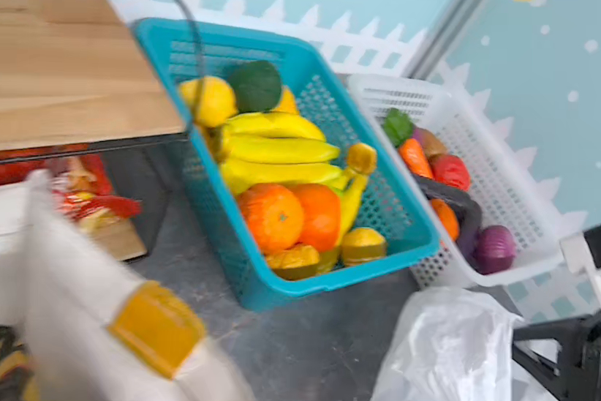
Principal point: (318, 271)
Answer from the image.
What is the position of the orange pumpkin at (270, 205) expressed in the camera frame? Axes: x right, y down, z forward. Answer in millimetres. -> -57, -50, 471
